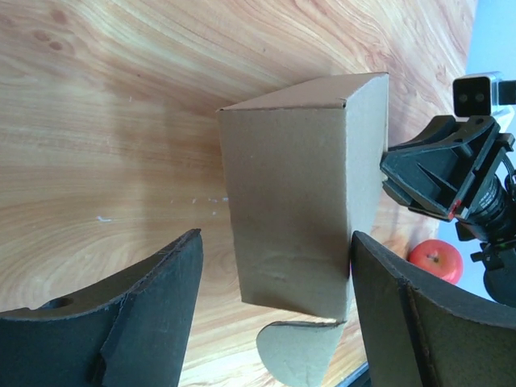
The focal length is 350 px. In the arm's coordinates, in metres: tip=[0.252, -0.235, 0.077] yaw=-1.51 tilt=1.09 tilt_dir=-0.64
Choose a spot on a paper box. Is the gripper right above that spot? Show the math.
Paper box: pixel (293, 193)
Going straight down, the gripper lands at: (275, 237)
Offset right in the picture ≈ -0.010 m, ignoring height (the point only appears right of the landing spot because of the viewpoint)
Offset up in the picture ≈ 0.022 m
Picture right, in the arm's axes = (cos(yaw), sin(yaw)) = (cos(-1.51), sin(-1.51)) = (0.061, -0.998)
Picture up, in the arm's axes = (-sin(yaw), cos(yaw)) = (0.998, 0.061)
Move = offset right * picture right + offset up * picture up = -0.010 * (0.061, -0.998) + 0.022 * (0.998, 0.061) = (0.021, 0.011) m
New position = tip + move = (0.252, -0.235) + (0.021, 0.011) = (0.273, -0.224) m
Distance to move = sqrt(0.021^2 + 0.011^2) = 0.024 m
Lined up (within 0.02 m)? 0.024 >= 0.02, so no
